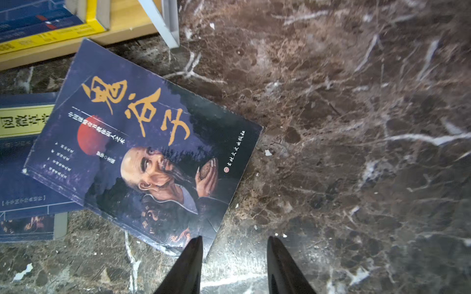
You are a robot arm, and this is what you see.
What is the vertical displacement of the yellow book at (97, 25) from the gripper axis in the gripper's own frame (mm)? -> 120 up
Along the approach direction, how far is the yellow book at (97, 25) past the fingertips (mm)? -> 140
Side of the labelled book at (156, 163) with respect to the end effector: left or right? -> left
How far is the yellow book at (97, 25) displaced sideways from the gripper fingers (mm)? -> 133 left
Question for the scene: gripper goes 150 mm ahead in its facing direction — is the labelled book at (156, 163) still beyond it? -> No
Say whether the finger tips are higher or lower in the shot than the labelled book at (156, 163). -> Lower
